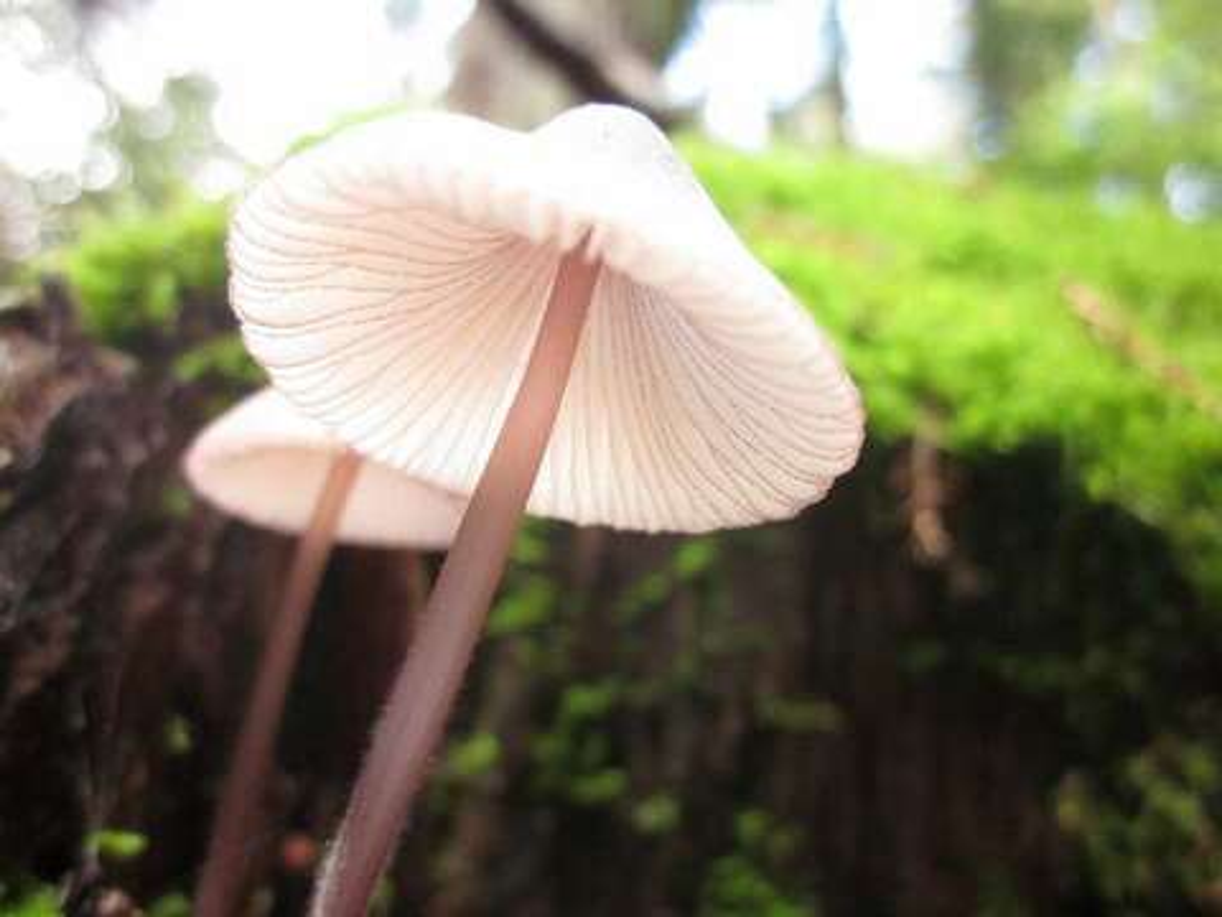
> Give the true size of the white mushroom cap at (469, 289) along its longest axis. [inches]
1.3in
